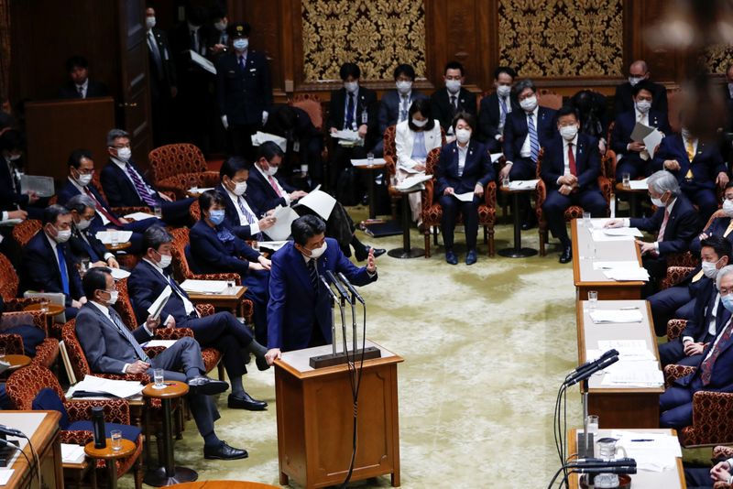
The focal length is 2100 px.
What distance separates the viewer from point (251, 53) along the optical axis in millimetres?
23891

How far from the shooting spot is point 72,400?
10.6 metres

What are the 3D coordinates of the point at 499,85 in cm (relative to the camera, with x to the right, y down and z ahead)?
(146, -174, 2298)

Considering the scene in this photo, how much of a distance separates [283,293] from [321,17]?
549 inches

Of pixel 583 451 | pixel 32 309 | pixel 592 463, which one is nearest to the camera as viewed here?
pixel 592 463

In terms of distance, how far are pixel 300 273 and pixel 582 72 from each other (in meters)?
13.9

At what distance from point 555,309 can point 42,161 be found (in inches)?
230

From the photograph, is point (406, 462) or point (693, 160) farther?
point (693, 160)

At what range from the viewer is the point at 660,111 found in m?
21.6

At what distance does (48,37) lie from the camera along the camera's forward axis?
71.3 feet

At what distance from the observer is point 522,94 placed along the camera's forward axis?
71.1ft

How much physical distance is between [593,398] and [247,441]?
8.72 ft

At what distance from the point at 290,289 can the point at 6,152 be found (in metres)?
6.87

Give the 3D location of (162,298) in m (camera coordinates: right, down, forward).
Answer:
(-1.25, 0.33, 12.84)

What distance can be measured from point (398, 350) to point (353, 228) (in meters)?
3.83

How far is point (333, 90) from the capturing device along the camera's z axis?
82.9 feet

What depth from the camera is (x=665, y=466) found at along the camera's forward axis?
8.78 metres

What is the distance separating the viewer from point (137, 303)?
1326cm

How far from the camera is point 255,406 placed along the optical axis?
1350 cm

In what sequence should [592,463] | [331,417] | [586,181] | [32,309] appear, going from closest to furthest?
[592,463]
[331,417]
[32,309]
[586,181]

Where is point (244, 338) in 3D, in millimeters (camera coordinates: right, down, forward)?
(-778, 597, 13344)

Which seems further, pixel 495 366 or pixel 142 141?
pixel 142 141
